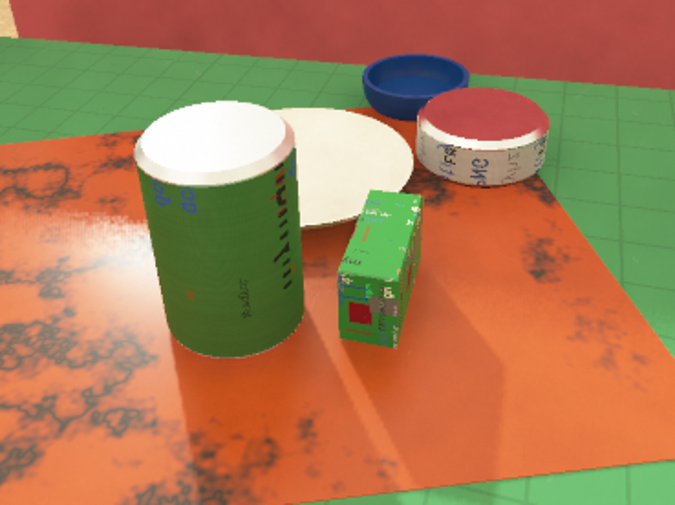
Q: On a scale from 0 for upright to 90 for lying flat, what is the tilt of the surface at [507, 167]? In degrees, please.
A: 0
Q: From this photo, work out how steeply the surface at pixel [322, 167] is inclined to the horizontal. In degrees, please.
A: 0
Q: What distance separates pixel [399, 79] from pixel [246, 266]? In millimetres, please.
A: 328
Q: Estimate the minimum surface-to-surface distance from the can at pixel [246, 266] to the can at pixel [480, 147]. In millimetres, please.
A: 139
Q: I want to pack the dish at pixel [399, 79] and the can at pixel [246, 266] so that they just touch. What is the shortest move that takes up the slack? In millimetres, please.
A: 194
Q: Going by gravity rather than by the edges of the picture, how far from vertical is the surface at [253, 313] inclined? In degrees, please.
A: 0
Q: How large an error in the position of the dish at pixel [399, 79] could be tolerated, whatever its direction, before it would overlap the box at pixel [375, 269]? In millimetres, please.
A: 158
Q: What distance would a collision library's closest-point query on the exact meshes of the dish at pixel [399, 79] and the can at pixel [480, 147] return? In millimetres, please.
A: 13
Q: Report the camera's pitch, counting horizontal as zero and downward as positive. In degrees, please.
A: 38
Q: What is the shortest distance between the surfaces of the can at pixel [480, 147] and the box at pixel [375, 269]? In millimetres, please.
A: 80
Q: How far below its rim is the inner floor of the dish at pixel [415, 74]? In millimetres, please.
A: 17
